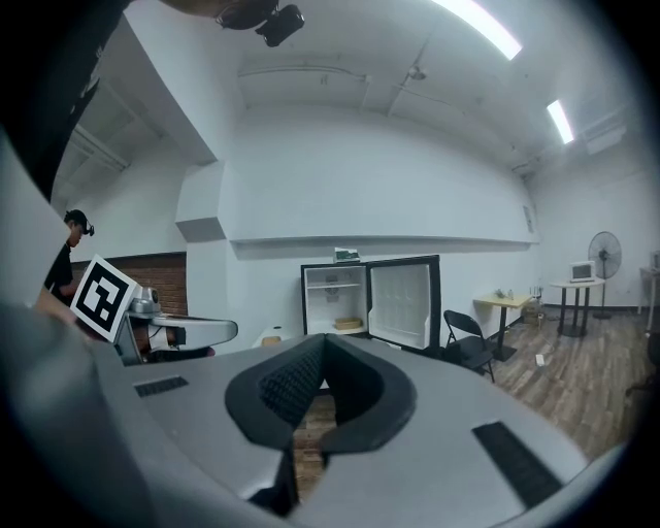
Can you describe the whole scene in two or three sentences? A wide fisheye view looks past a grey gripper with dark fingertips into a white-walled room. A small fridge stands open near the middle, with a black chair, small tables and a standing fan to the right. On the left, a person in a dark cap is partly visible near another device carrying a black and white square marker.
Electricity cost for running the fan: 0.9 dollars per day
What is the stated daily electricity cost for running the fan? The stated cost is 0.9 dollars per day.
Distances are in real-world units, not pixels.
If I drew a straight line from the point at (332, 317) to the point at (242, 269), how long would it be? approximately 0.86 m
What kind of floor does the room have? The floor has a brown wood-plank look.
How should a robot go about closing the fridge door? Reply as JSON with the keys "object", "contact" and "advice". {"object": "fridge door", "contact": "the free edge, away from the hinge", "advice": "Push gently along the door's swing until it shuts, and first check that nothing is in the way."}
